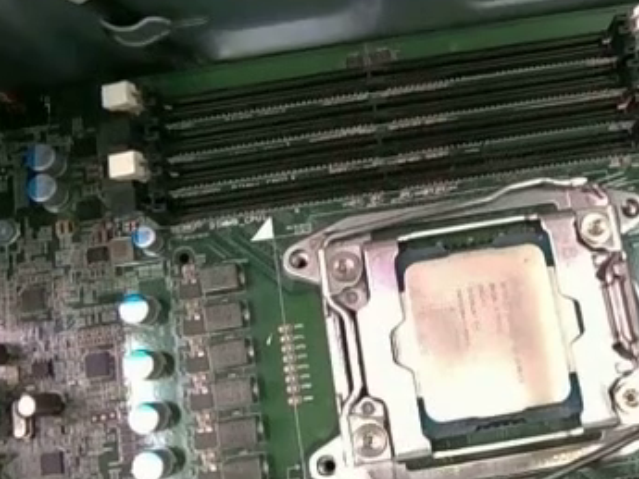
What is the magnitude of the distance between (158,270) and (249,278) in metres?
0.026

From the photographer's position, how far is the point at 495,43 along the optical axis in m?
0.213

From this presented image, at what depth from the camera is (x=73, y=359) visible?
20.9 cm

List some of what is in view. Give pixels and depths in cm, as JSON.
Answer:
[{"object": "cpu cover", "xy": [371, 352], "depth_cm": 19.5}]

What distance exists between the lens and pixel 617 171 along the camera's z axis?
0.202 meters

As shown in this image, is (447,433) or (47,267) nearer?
(447,433)

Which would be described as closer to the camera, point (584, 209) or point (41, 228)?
point (584, 209)

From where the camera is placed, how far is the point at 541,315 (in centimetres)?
18.9

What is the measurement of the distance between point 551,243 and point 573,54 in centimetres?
5.7

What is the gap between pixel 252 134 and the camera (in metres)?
0.213

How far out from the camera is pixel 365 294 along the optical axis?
0.656ft

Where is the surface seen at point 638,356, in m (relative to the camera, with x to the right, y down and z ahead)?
(0.084, 0.031, 0.186)

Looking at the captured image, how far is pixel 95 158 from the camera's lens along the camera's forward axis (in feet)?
0.725

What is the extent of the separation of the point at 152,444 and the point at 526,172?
0.127m

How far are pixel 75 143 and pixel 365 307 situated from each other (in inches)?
3.88

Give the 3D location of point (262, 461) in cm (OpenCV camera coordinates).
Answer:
(-1.5, 5.9, 19.6)

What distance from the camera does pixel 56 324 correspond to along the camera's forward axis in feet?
0.694
